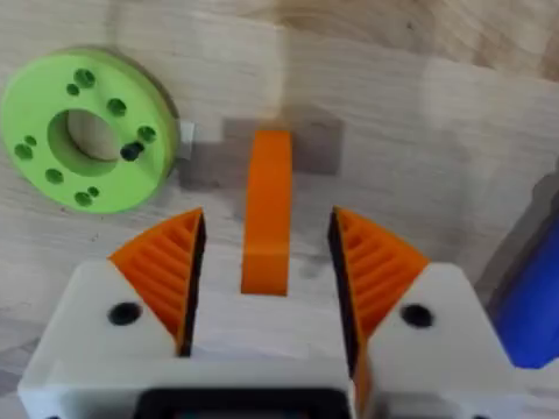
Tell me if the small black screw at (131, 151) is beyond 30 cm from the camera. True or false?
false

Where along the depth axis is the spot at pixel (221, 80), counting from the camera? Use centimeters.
21.8 cm

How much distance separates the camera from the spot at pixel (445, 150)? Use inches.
9.3 in

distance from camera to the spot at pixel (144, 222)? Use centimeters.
26.5 cm

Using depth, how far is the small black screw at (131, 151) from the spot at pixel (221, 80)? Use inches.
2.3 in

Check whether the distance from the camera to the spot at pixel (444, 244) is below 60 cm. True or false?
true

